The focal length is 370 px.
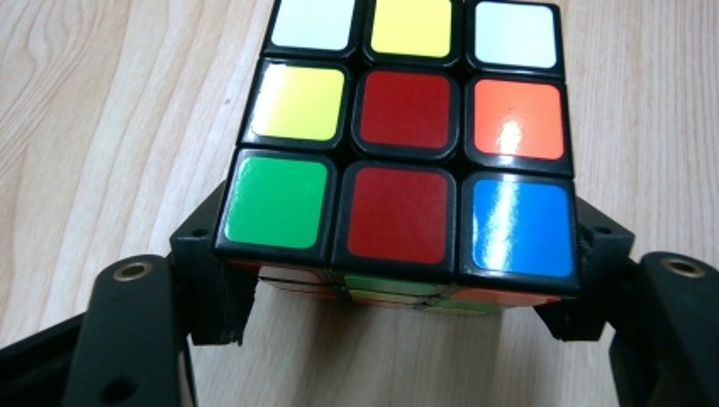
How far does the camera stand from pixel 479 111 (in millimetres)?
67

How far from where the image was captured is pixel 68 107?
0.436 feet

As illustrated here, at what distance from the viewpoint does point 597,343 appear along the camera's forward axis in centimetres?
10.1

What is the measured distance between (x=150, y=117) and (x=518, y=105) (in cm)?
12.2

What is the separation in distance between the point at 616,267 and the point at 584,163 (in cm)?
6.2

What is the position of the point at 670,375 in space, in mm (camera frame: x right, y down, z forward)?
(42, 23, 49)

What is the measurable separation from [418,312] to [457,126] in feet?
0.197

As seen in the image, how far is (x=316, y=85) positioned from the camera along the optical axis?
0.228 ft

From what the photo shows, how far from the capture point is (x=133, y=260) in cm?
6.8

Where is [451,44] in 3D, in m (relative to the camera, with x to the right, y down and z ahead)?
(0.018, -0.031, 0.071)

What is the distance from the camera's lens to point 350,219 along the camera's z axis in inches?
2.40

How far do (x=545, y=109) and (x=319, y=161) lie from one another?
4.2cm

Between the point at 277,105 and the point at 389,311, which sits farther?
the point at 389,311

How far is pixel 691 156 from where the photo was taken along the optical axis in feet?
0.390

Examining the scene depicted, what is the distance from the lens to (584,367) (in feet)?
0.324

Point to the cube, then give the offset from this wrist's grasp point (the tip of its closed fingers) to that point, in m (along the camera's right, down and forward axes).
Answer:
(399, 134), offset (-0.003, -0.014, -0.046)

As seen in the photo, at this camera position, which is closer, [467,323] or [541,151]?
[541,151]
